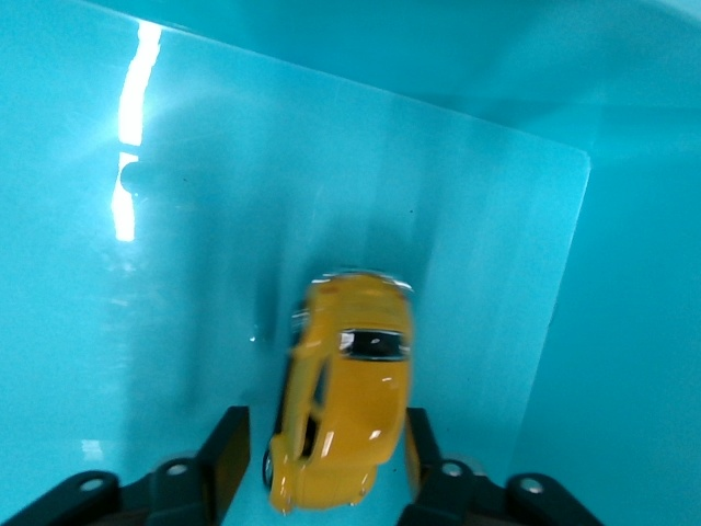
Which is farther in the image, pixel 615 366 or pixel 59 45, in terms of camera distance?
pixel 615 366

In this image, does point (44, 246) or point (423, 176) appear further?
point (423, 176)

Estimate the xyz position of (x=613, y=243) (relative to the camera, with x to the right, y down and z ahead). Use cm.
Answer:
(12.1, -1.1, 19.6)

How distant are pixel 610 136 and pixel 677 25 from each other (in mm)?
87

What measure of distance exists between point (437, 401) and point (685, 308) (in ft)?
0.369

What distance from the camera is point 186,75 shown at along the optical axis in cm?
15.2

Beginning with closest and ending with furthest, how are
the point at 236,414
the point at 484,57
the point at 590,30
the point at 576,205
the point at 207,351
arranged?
the point at 590,30
the point at 484,57
the point at 236,414
the point at 207,351
the point at 576,205

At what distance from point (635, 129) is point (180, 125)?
177 mm

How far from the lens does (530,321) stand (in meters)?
0.220

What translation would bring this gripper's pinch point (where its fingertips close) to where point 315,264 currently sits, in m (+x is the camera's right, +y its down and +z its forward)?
(-0.006, -0.064, 0.018)

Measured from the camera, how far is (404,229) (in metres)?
0.189

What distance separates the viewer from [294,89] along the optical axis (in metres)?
0.163

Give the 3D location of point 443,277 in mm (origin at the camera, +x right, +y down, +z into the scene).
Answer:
(42, 5, 200)

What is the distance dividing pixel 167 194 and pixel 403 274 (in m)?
0.104

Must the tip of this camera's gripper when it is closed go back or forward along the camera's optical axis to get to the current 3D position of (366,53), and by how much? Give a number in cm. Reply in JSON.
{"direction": "back", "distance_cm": 2.0}

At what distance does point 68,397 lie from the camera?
6.49 inches

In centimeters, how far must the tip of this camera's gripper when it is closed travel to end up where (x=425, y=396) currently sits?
6.5

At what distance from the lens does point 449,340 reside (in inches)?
8.20

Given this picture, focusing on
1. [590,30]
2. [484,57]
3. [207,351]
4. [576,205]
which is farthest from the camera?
[576,205]

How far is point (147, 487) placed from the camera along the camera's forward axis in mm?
112

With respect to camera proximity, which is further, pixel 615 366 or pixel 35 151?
pixel 615 366

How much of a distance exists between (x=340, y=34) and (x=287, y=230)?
0.248 ft

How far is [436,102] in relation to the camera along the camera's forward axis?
0.577ft

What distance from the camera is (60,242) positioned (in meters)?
0.155

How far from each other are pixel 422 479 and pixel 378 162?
0.395 feet

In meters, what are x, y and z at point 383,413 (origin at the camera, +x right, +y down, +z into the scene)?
(0.011, 0.052, 0.150)

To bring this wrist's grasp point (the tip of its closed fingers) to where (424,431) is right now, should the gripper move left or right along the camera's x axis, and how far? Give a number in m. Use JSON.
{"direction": "right", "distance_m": 0.034}
